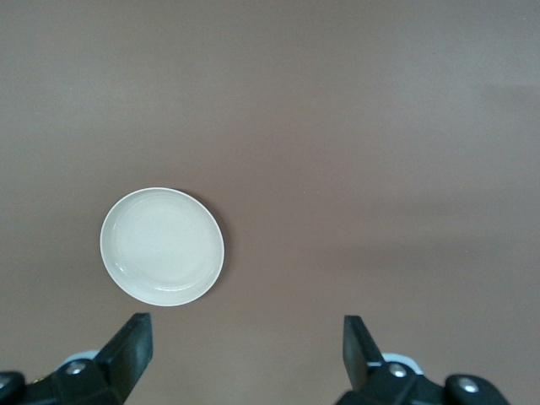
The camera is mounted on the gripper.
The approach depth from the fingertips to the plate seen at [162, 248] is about 14.6 in.
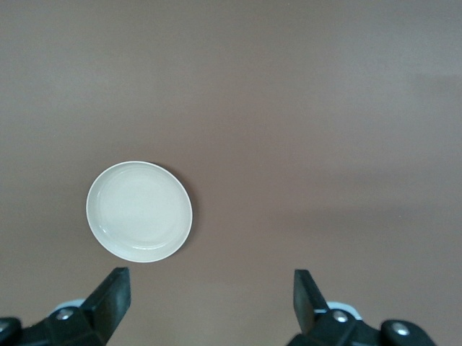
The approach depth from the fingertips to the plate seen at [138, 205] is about 14.6 in.
